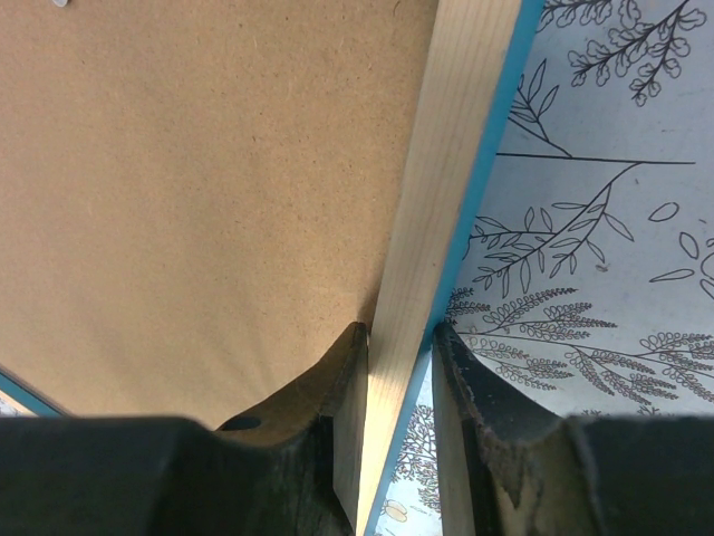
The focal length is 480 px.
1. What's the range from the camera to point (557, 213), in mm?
roughly 113 mm
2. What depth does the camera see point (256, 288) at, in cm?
roughly 17.1 cm
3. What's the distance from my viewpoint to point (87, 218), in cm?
roughly 20.2 cm
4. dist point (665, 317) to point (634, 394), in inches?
roughly 1.1 in
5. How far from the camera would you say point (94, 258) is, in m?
roughly 0.216 m
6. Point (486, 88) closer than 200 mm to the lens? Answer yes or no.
yes
